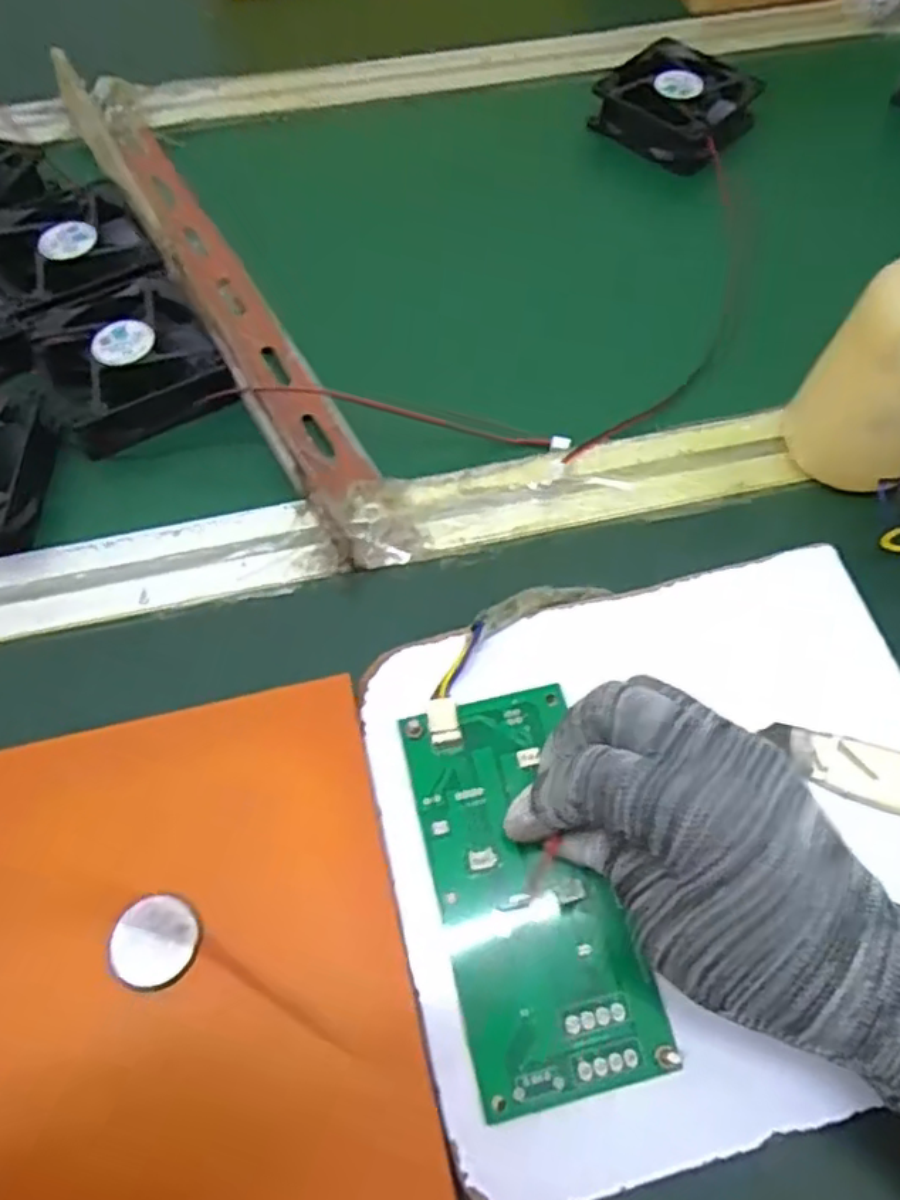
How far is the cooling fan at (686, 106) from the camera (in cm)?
50.8
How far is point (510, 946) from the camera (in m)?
0.278
